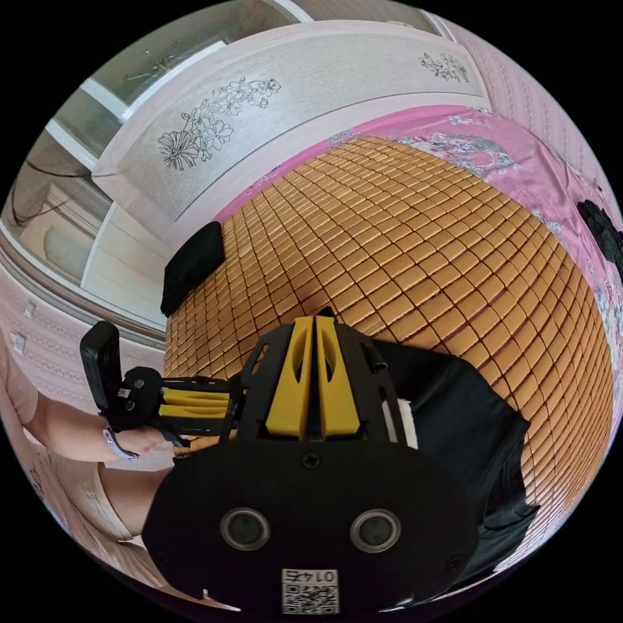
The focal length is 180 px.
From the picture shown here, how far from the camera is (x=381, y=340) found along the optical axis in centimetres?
20.6

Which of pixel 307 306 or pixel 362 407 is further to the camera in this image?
pixel 307 306

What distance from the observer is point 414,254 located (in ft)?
0.74

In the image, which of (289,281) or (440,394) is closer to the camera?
(440,394)

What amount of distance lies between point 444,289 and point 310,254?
0.22 m

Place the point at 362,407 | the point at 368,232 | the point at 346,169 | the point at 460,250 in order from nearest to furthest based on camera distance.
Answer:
1. the point at 362,407
2. the point at 460,250
3. the point at 368,232
4. the point at 346,169

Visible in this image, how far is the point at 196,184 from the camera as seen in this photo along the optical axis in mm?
457

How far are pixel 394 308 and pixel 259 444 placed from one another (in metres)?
0.21

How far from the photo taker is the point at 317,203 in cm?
36.0

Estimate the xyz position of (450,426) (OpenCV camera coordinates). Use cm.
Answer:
(14.6, 11.1, 13.3)

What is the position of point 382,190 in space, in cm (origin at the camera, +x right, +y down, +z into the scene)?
(14.9, -25.7, 29.7)

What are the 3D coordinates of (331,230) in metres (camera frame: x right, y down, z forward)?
(0.042, -0.160, 0.308)

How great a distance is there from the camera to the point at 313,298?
0.27 m

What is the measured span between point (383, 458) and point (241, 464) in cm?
4.3

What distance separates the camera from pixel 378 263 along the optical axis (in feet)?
0.81

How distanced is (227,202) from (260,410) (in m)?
0.73

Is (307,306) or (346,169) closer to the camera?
(307,306)

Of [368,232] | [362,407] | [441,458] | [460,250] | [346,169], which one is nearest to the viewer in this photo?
[362,407]

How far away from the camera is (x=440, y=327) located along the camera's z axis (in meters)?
0.18

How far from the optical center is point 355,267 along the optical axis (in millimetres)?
258

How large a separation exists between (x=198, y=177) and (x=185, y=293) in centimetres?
40.9

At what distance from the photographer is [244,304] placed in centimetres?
33.1

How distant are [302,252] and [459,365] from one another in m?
0.29
